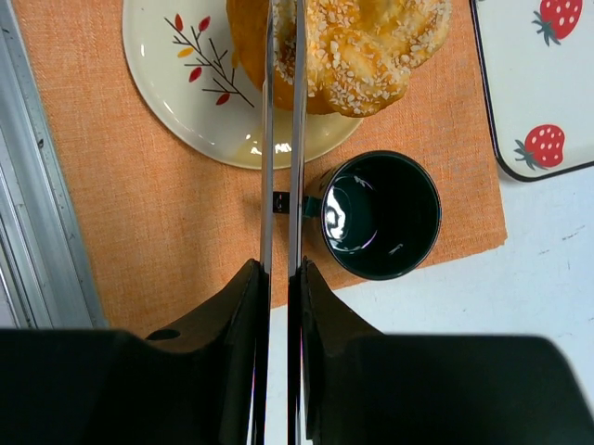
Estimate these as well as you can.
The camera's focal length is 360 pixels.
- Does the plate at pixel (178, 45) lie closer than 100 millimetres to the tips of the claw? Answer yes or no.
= No.
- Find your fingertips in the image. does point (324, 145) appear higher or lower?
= Higher.
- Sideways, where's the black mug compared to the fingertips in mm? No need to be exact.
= right 74
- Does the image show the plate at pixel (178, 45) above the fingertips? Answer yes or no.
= Yes.
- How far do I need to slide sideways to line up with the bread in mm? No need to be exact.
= right 39
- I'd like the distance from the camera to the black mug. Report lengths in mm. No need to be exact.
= 325
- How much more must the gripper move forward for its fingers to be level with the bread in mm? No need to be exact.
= 100
